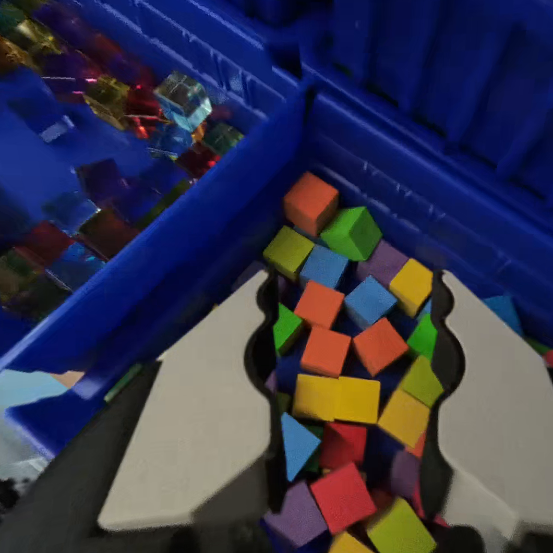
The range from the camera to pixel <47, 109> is 35.1 centimeters.
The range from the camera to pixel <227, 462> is 7.1 centimeters.
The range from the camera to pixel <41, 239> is 27.7 centimeters.
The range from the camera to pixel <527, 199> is 20.5 centimeters.
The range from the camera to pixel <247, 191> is 26.5 centimeters.
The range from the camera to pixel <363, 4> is 19.8 centimeters.
